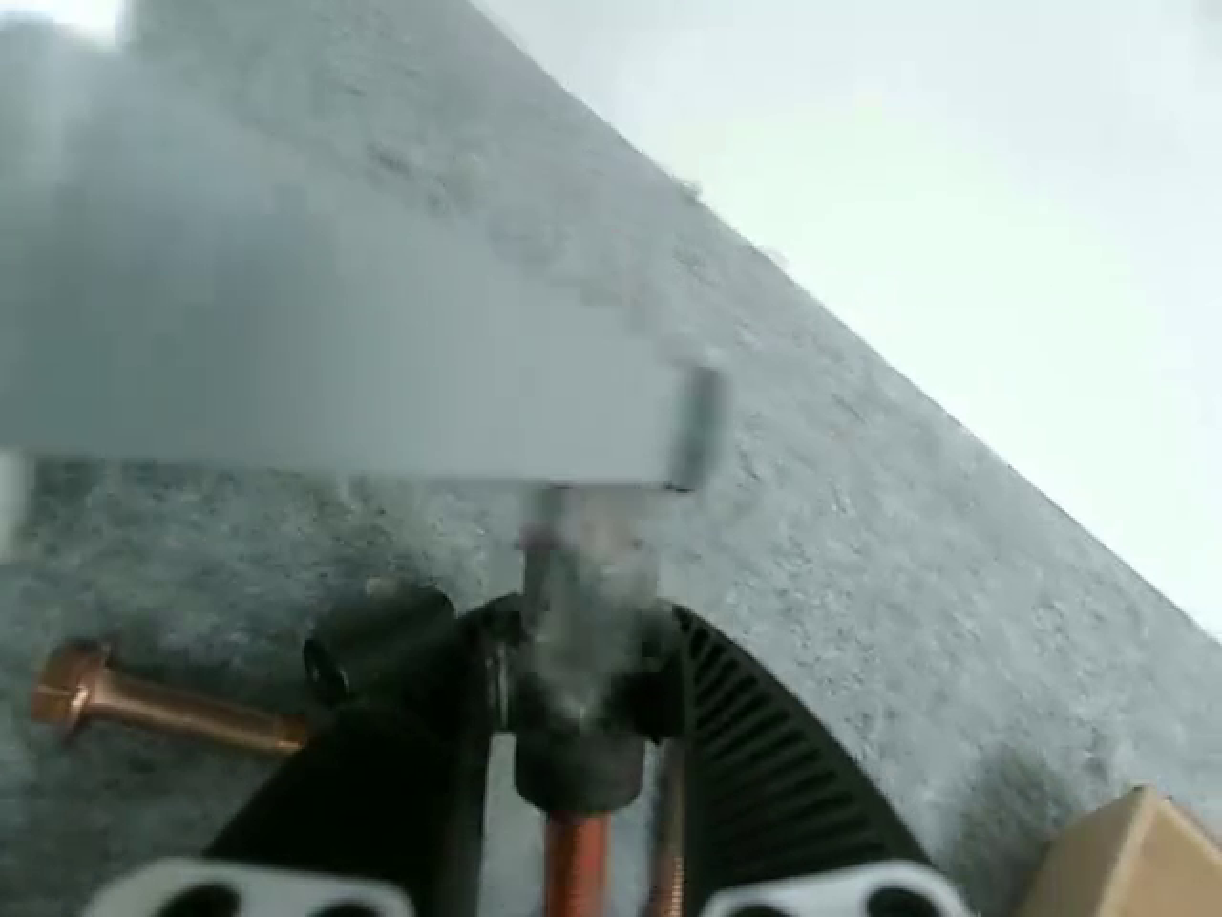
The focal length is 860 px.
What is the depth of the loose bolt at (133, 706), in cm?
16.3
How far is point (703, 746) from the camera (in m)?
0.098
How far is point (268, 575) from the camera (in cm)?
21.4
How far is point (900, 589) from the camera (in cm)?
33.2
